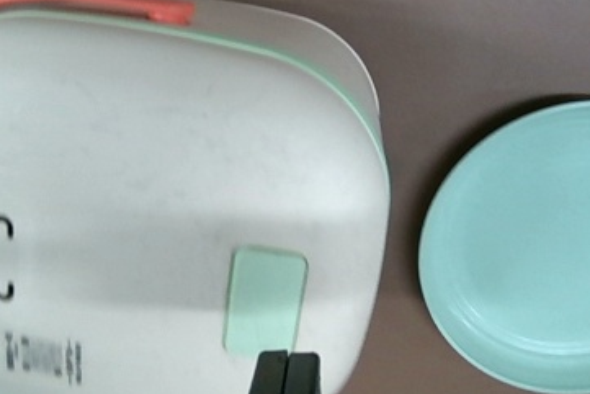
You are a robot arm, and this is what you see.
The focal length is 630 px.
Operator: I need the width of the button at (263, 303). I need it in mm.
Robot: It's about 25 millimetres across.
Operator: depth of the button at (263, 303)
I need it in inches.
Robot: It's 8.6 inches away.
